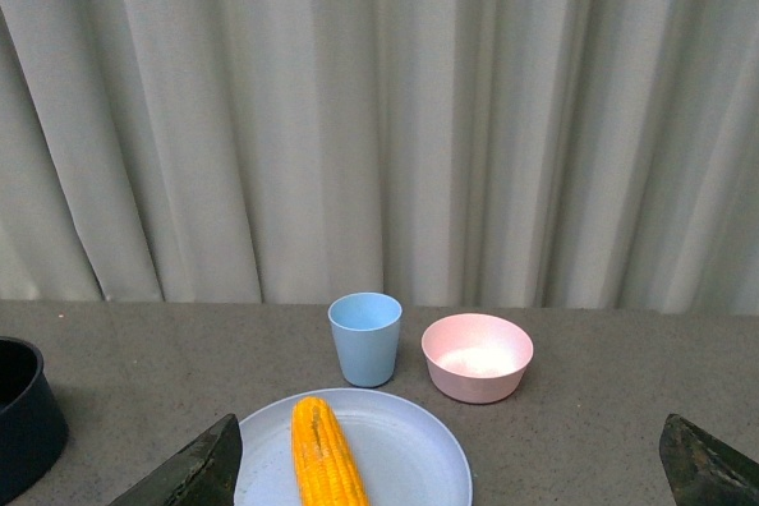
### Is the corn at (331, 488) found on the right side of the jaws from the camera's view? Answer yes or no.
no

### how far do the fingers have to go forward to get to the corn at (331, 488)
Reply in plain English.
About 18.3 cm.

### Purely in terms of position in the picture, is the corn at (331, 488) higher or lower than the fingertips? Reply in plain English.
In the picture, the corn at (331, 488) appears lower than the fingertips.

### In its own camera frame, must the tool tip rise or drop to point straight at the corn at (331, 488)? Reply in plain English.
Down, as the camera sees it.

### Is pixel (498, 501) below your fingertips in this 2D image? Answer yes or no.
Yes.

